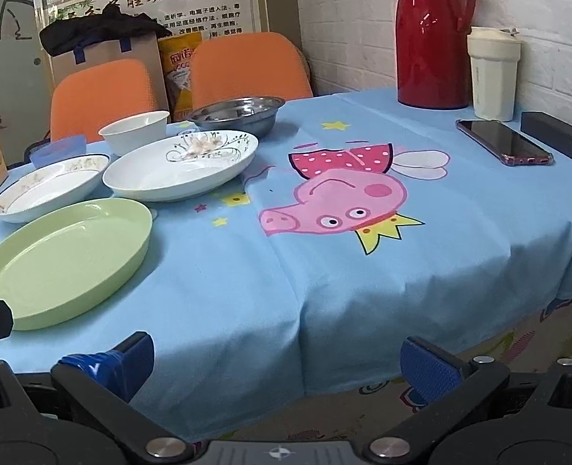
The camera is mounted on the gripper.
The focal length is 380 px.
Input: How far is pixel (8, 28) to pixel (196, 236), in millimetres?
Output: 1683 millimetres.
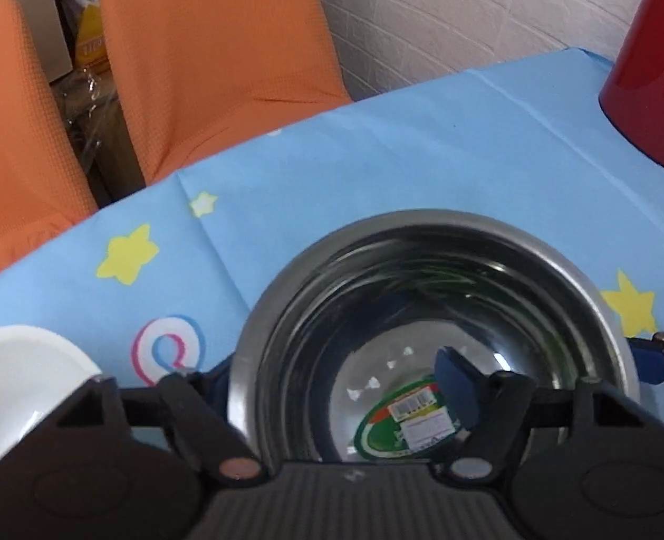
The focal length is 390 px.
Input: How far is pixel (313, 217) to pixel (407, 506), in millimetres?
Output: 171 millimetres.
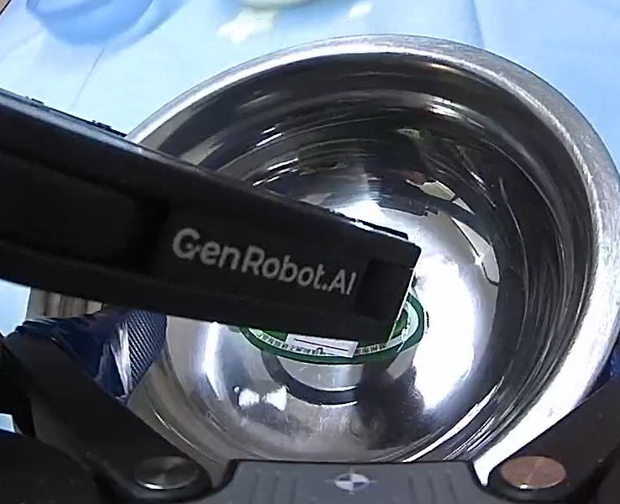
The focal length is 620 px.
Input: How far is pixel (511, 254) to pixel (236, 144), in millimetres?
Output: 78 millimetres.
